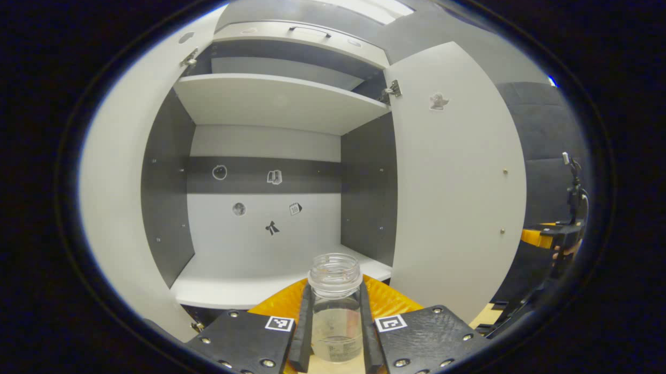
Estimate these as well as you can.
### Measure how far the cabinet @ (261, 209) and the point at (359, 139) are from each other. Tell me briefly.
approx 39.1cm

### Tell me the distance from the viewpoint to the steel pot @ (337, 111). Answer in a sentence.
This photo doesn't show any steel pot.

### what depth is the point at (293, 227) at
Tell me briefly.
Estimated at 53.2cm.

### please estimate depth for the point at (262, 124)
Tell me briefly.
Approximately 47.9cm.

